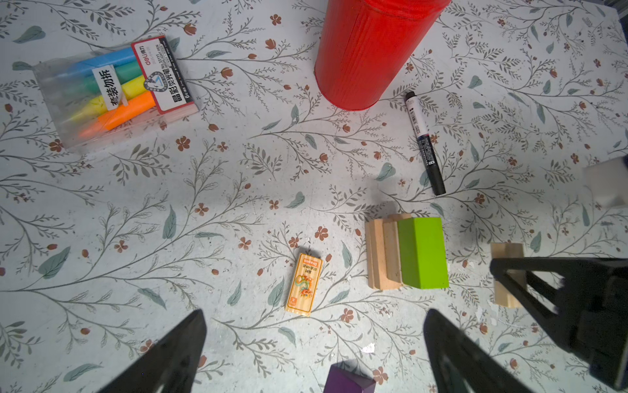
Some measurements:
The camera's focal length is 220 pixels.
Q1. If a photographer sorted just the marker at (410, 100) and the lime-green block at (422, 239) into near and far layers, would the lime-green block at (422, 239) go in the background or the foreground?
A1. the foreground

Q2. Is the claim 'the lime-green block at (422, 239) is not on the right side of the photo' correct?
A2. no

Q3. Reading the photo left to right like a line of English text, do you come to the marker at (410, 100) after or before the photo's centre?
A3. after

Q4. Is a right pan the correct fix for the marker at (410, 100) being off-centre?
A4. yes

